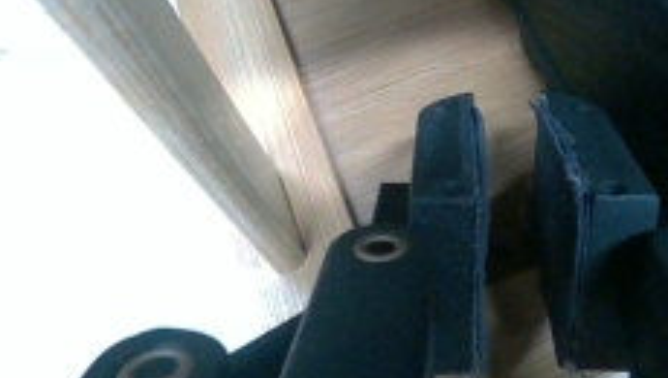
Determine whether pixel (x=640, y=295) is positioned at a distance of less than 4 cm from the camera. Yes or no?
no
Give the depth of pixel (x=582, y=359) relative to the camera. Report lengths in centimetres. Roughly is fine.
8
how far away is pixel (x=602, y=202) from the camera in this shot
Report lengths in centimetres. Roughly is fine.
7
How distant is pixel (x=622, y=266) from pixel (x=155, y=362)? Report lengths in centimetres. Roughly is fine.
5
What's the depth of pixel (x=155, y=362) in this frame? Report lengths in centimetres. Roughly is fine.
7
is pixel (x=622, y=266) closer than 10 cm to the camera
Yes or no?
yes
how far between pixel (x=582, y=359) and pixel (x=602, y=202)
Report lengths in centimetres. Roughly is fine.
2
